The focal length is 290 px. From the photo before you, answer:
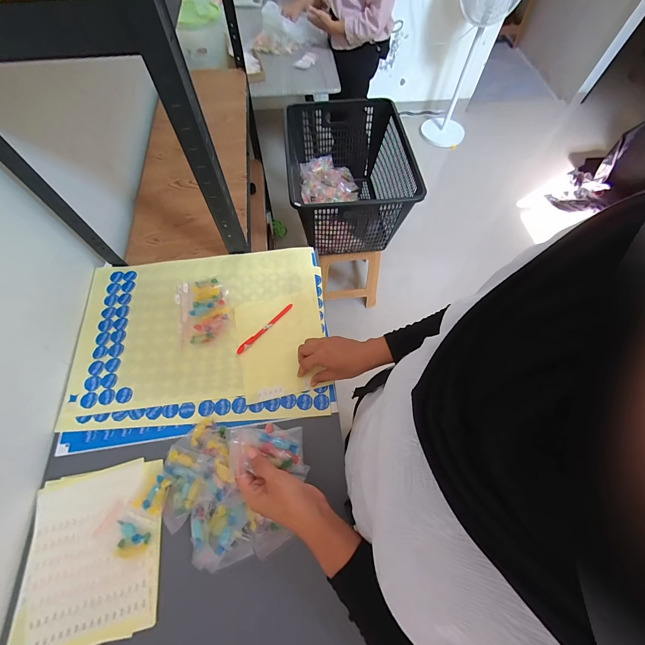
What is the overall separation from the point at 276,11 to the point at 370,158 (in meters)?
0.610

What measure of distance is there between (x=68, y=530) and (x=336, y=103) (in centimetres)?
131.6

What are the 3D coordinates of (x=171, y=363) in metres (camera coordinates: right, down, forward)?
(-0.283, 0.076, 0.539)

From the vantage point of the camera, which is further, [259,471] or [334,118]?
[334,118]

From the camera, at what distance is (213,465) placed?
1.457 ft

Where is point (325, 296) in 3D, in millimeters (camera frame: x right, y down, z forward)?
(14, -119, 1337)

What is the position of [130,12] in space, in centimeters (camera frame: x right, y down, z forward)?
(-19.4, -31.3, 29.1)

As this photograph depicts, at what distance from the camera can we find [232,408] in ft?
1.666

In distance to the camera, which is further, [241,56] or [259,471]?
[241,56]

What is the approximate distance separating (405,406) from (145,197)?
2.745 feet

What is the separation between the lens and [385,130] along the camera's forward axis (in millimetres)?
1069

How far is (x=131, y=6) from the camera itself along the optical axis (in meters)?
0.287

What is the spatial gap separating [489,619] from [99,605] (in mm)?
505

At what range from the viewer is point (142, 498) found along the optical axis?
443 mm

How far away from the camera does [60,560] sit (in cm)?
41.1

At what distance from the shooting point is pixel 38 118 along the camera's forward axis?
0.524 meters

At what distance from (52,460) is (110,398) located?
116 mm

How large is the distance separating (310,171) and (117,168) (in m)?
0.678

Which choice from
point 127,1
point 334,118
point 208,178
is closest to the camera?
point 127,1

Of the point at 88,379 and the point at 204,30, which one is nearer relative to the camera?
the point at 88,379

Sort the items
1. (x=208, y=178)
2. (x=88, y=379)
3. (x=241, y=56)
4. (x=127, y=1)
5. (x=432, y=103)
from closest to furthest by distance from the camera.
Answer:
(x=127, y=1), (x=208, y=178), (x=88, y=379), (x=241, y=56), (x=432, y=103)

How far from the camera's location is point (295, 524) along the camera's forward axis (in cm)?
32.2

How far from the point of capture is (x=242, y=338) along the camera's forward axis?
56.3 cm
